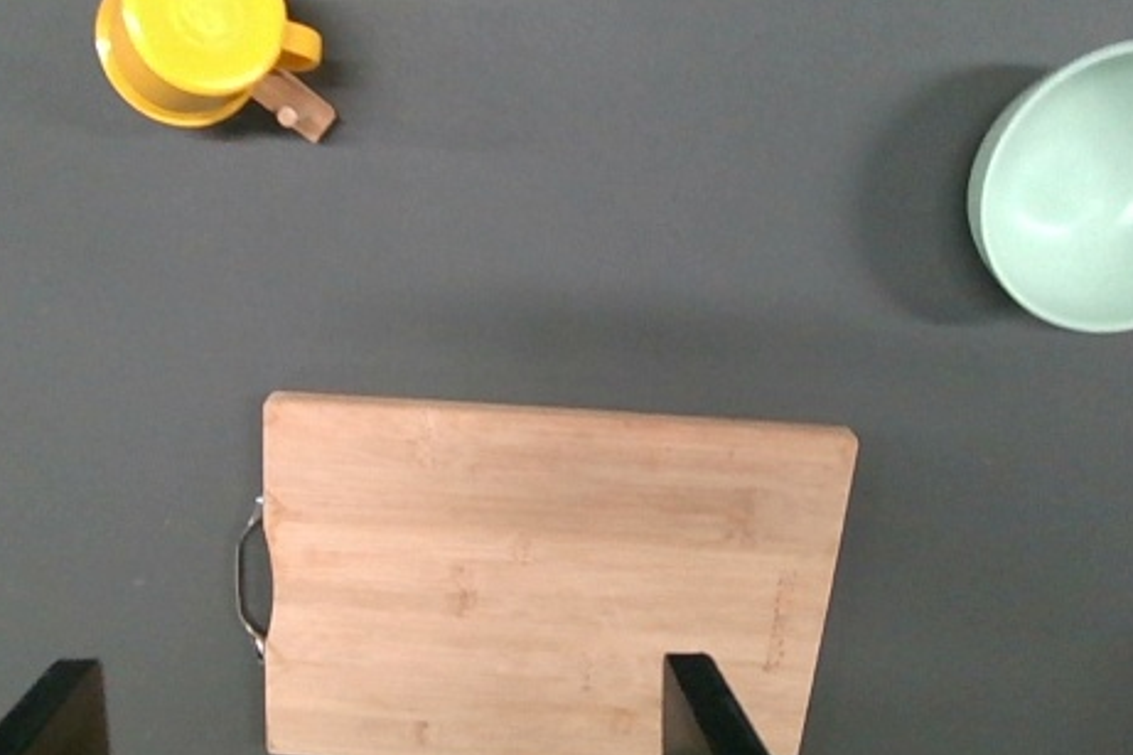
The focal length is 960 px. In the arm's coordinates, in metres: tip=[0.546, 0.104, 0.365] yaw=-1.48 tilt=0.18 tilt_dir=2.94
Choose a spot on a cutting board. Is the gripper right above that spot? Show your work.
Cutting board: pixel (554, 584)
Going straight down, the gripper lands at: (463, 298)
Error right in the picture ≈ 0.052 m
Error up in the picture ≈ -0.168 m
Picture right, in the arm's axes = (cos(yaw), sin(yaw)) = (cos(-1.48), sin(-1.48)) = (0.091, -0.996)
Picture up, in the arm's axes = (-sin(yaw), cos(yaw)) = (0.996, 0.091)
Move = error right · picture right + error up · picture up = 0.052 · (0.091, -0.996) + (-0.168) · (0.996, 0.091) = (-0.163, -0.067) m
Goal = tip + move = (0.546, 0.104) + (-0.163, -0.067) = (0.383, 0.037) m
Distance to move = √((-0.163)² + (-0.067)²) = 0.176 m
Lined up (within 0.02 m)? 0.176 ≥ 0.02, so no
